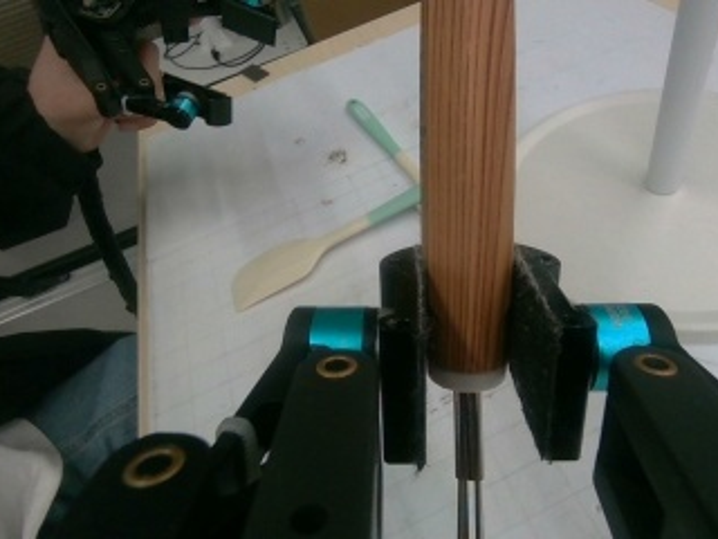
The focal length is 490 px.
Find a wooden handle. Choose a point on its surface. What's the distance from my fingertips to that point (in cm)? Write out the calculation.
Where the fingertips would meet: at (454, 297), depth ~ 11.2 cm
Wooden handle: at (465, 25), depth ~ 8.3 cm
Forward = object depth - fingertip depth = 8.3 - 11.2 = -2.9 cm
Right of the fingertips ~ 0.0 cm
Down from the fingertips ~ -4.8 cm
Distance = sqrt(forward**2 + right**2 + down**2) = sqrt((-2.9)**2 + 0.0**2 + (-4.8)**2) = 5.6 cm
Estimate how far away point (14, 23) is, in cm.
210.6
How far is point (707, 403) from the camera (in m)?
0.06
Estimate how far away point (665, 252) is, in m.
0.27
